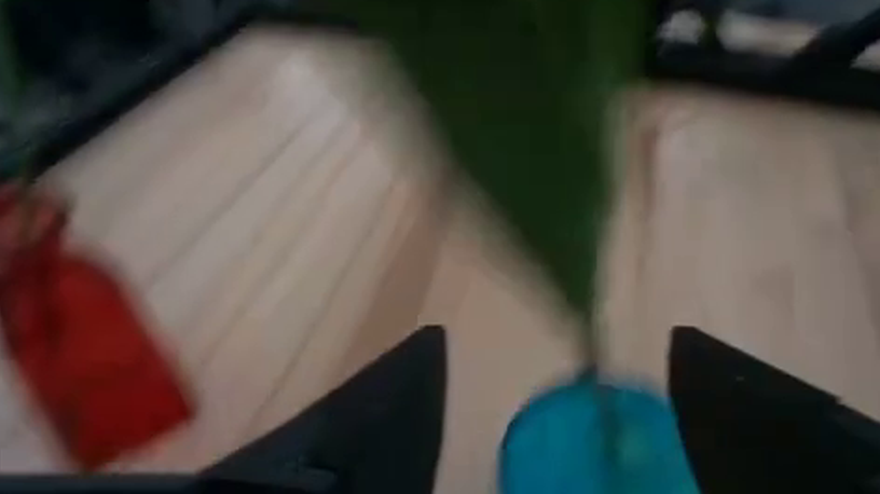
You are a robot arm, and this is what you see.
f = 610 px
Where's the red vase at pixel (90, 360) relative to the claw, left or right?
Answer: From what I can see, left.
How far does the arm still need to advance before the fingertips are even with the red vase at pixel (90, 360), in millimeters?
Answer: 103 millimeters.
